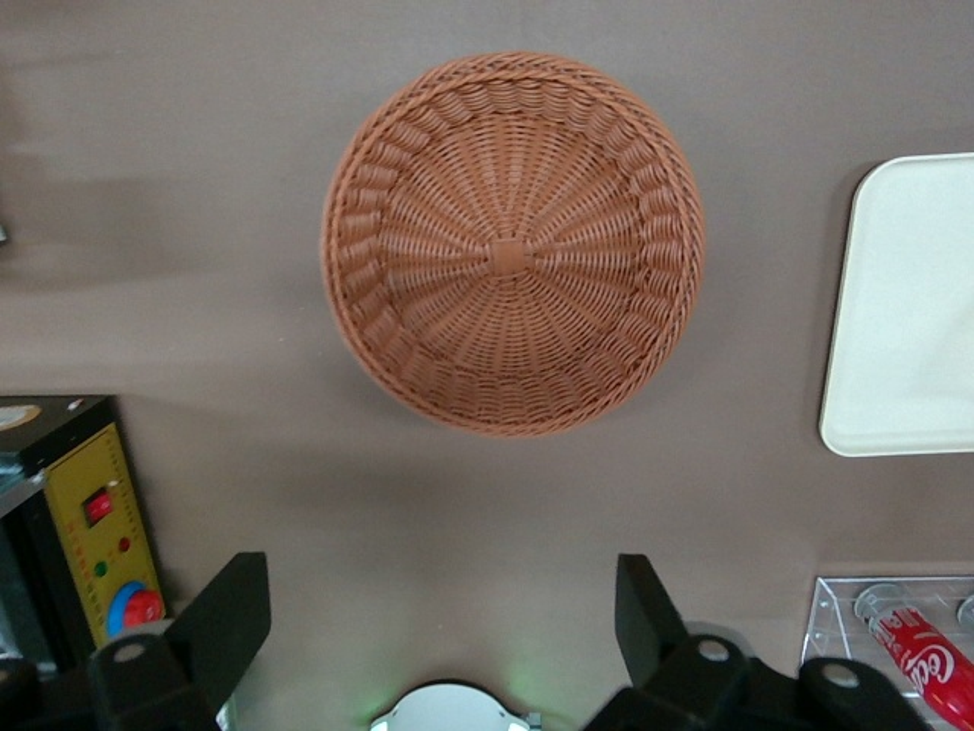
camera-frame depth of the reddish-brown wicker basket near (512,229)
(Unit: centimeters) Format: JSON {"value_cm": 48.8}
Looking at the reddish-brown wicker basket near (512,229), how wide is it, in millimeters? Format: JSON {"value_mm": 286}
